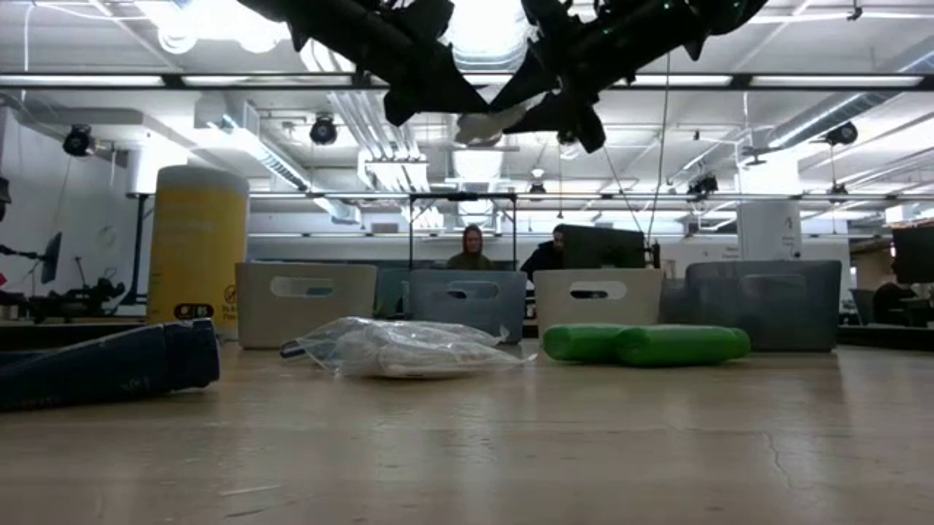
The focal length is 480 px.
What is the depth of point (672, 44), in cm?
47.2
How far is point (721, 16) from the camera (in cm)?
46.8
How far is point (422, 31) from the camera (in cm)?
42.6
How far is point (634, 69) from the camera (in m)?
0.483
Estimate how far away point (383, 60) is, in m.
0.493
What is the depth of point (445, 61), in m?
0.505
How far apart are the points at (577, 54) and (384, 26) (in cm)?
19.8
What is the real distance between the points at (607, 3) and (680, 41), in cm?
8.7
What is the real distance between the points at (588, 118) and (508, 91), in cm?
10.5
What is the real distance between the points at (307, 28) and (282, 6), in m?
0.033
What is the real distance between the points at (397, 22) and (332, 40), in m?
0.071
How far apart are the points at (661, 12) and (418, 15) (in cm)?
23.3
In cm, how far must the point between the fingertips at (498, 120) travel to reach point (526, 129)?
3.2
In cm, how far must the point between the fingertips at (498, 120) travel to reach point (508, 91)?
3.6
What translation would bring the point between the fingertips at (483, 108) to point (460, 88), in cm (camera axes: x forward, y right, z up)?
-2.1, -2.6, 1.5
